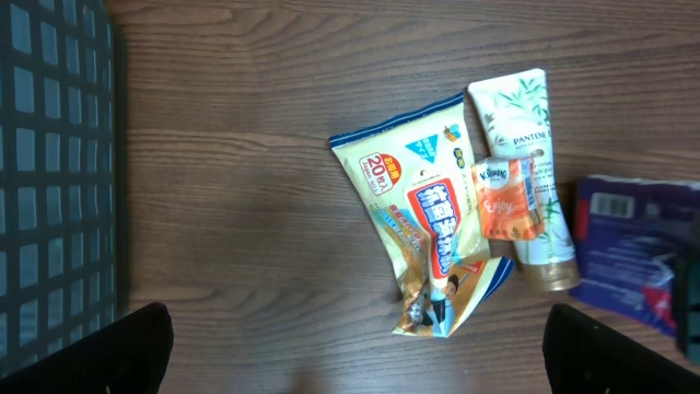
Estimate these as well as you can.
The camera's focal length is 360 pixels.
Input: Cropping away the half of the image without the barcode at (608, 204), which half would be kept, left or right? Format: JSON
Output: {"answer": "right"}
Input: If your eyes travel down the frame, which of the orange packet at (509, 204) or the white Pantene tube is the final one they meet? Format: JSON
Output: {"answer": "the orange packet"}
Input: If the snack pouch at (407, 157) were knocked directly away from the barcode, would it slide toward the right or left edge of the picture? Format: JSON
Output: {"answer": "left"}
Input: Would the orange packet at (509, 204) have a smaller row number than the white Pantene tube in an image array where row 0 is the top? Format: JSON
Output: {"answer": "no"}
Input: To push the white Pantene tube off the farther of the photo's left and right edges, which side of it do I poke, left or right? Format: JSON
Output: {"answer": "right"}
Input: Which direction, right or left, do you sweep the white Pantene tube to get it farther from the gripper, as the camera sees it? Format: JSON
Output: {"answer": "right"}
